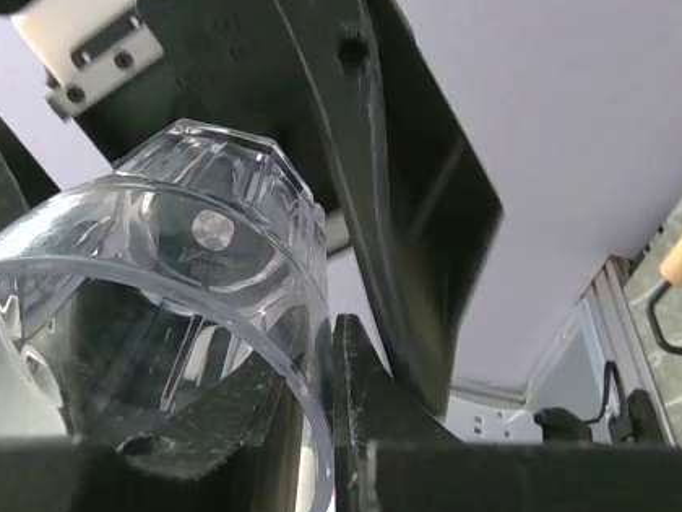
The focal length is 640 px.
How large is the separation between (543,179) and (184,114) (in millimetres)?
626

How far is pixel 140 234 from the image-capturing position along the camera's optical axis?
0.11 metres

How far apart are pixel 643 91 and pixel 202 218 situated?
2.188 feet

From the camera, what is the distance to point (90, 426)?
0.483 ft

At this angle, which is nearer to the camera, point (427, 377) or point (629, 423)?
point (427, 377)

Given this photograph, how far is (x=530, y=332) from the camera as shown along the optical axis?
36.30 inches

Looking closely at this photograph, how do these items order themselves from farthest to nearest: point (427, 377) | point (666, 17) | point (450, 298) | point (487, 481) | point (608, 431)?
point (608, 431) > point (666, 17) > point (450, 298) > point (427, 377) > point (487, 481)

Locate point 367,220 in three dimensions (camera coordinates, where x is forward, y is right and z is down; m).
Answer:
(0.134, 0.006, -0.008)

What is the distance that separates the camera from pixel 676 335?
65.0 cm

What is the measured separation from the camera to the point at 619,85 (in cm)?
66.6

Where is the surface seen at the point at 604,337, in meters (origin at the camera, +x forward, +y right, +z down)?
(0.777, 0.323, 0.099)

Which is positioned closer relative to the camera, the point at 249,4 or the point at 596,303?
the point at 249,4

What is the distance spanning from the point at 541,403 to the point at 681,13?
0.55 m

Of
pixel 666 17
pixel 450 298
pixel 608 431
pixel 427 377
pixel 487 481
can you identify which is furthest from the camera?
pixel 608 431

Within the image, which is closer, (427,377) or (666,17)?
(427,377)

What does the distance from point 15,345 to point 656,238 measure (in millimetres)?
750

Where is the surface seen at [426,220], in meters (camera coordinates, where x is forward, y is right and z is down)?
(0.160, 0.021, -0.009)

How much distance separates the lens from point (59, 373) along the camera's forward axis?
0.14m

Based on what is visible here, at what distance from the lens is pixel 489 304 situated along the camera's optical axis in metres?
0.89

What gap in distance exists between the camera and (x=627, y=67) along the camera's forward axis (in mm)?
652

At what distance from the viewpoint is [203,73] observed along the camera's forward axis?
175 millimetres

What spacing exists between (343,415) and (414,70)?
0.10m

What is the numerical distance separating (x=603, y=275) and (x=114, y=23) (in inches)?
30.03
